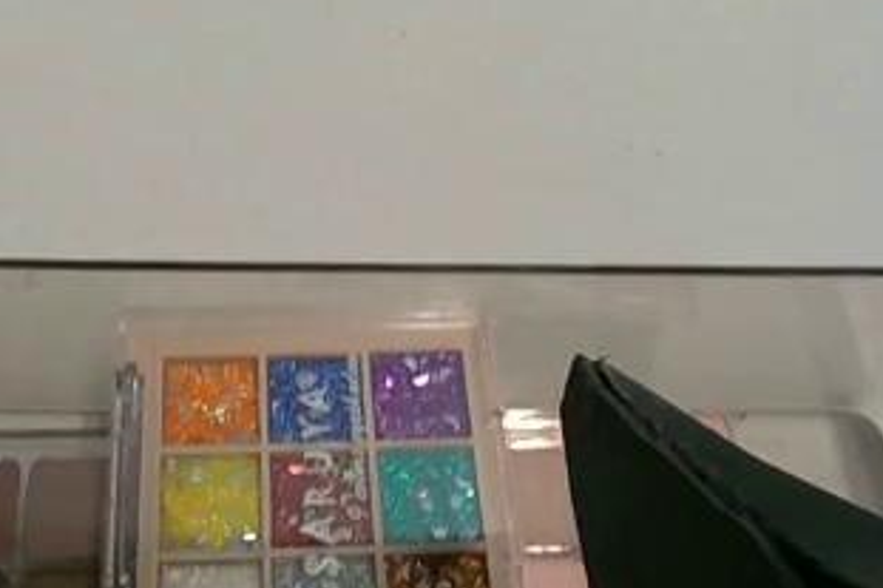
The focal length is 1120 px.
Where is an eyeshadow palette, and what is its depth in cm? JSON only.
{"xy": [319, 529], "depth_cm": 19.1}
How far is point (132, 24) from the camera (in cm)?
31.2
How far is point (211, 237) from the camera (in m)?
0.28
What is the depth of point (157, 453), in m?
0.20
